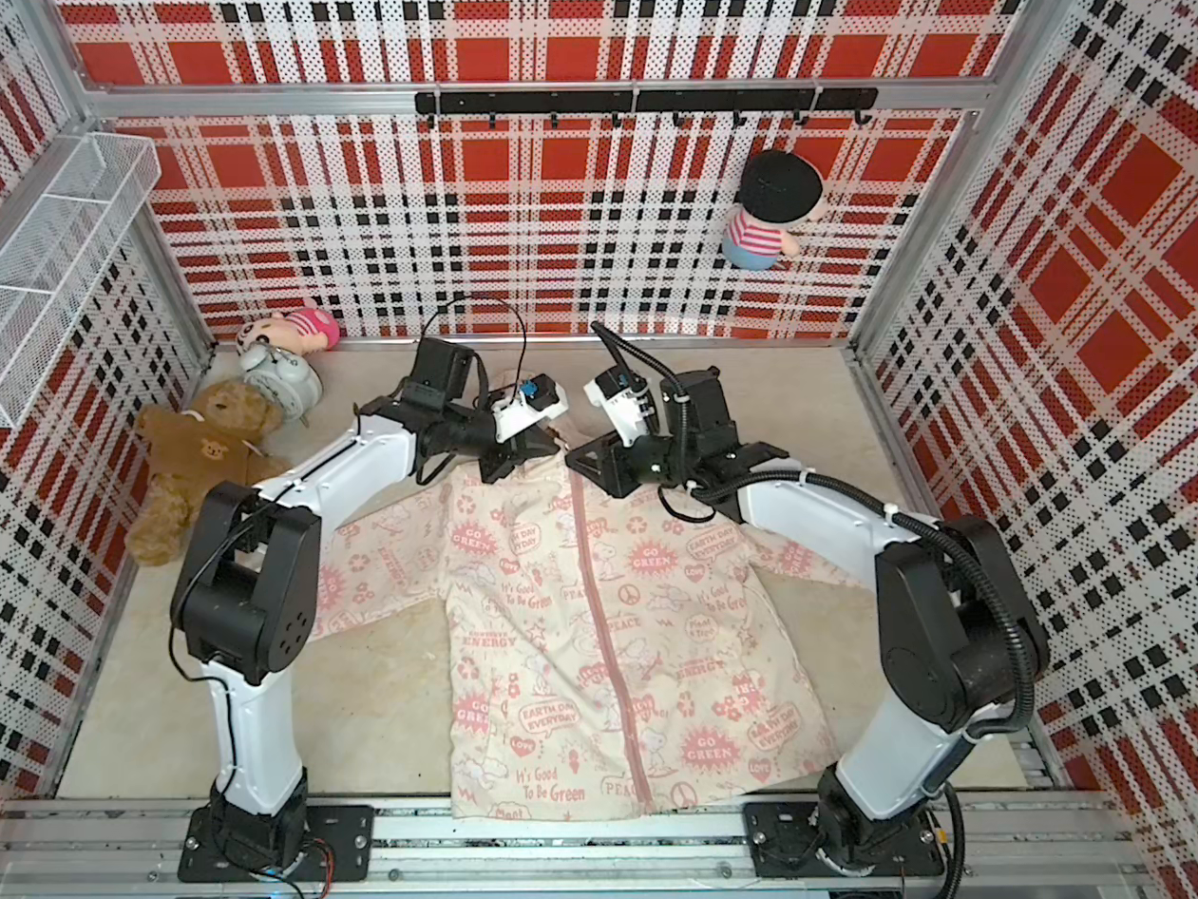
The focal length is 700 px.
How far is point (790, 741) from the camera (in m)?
0.80
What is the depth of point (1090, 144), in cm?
79.2
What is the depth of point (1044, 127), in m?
0.86
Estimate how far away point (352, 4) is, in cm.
83.9
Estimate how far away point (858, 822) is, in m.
0.65
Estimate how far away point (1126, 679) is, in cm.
75.6
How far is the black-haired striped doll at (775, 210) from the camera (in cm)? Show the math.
Actual size ≈ 16.5 cm
Opposite edges: (761, 270), (789, 149)
Size in the image = sqrt((789 - 761)^2 + (270 - 149)^2) = 124 px
Depth = focal length * actual size / size in the image = 700 * 16.5 / 124 = 93.1 cm
